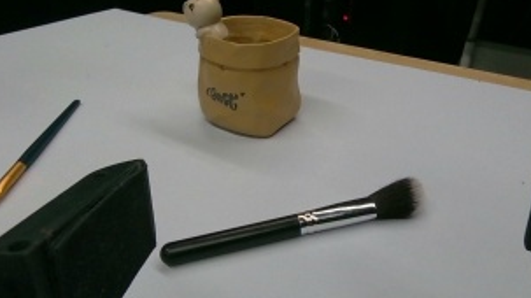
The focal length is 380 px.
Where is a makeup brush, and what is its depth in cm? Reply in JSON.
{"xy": [284, 227], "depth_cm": 20.8}
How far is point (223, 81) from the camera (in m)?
0.282
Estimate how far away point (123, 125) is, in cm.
32.3
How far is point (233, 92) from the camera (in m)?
0.283
